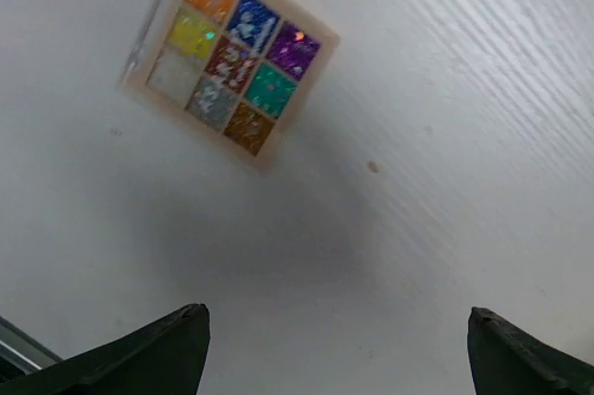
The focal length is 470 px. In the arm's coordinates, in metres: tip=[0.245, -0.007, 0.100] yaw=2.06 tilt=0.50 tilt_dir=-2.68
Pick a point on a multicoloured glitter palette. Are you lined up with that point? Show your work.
Multicoloured glitter palette: at (230, 61)
Spot straight below the gripper: (340, 228)
Error right in the image: about -0.047 m
Error up in the image: about 0.076 m
Image right, in the arm's axes = (cos(yaw), sin(yaw)) = (cos(2.06), sin(2.06)) = (-0.470, 0.883)
Image up, in the arm's axes = (-sin(yaw), cos(yaw)) = (-0.883, -0.470)
Move = error right * image right + error up * image up = -0.047 * (-0.470, 0.883) + 0.076 * (-0.883, -0.470) = (-0.045, -0.077) m
Target = tip + move = (0.245, -0.007) + (-0.045, -0.077) = (0.200, -0.084) m
Length of the move = sqrt((-0.045)^2 + (-0.077)^2) = 0.089 m
Lined up (within 0.02 m)? 0.089 >= 0.02, so no
